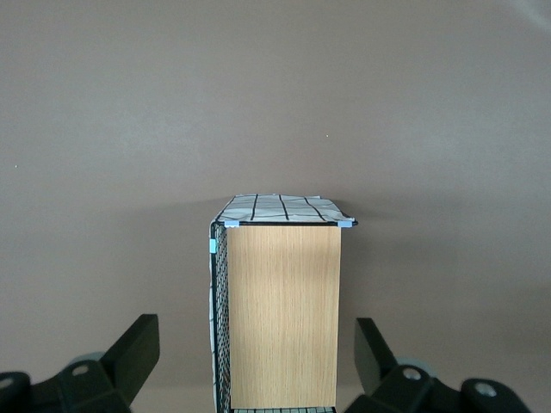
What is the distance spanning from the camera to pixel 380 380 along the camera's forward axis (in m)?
0.103

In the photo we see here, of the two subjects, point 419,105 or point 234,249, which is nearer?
point 234,249

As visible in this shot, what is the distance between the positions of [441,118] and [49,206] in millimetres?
650

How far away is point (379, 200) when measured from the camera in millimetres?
551

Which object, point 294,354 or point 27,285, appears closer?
point 294,354

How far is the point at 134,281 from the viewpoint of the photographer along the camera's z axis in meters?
0.558

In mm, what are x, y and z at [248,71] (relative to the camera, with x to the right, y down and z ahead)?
(-46, -217, 519)

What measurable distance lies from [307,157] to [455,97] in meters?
0.253

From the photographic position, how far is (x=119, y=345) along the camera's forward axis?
0.118 m

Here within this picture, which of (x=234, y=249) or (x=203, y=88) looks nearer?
(x=234, y=249)

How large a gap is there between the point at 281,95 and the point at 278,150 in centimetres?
8.6

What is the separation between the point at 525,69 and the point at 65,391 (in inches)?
26.96

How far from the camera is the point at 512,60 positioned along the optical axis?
52.5 centimetres

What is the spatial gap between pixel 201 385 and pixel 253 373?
0.758 ft

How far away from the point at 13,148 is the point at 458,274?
0.760m

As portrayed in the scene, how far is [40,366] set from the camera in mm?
583

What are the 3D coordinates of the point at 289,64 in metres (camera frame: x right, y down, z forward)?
(0.018, -0.228, 0.519)

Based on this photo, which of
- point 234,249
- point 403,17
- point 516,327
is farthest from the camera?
point 516,327

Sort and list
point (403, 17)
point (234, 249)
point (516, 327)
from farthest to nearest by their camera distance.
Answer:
point (516, 327) → point (403, 17) → point (234, 249)

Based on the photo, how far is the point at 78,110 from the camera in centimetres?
52.2

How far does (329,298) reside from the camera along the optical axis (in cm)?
40.8

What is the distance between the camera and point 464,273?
1.864 ft

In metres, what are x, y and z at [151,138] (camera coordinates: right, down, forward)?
(-0.201, -0.116, 0.528)
